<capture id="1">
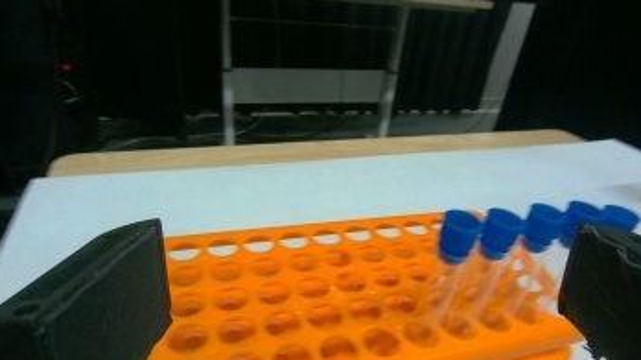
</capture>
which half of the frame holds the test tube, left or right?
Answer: right
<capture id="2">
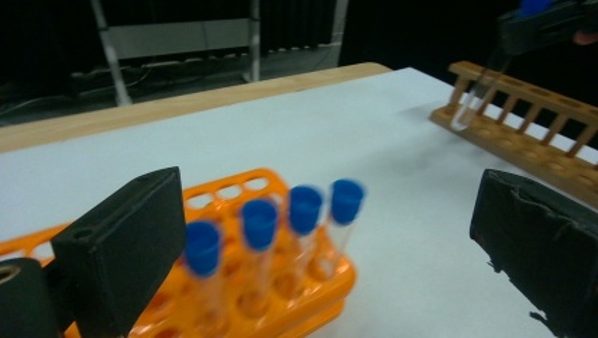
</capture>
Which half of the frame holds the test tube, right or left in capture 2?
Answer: left
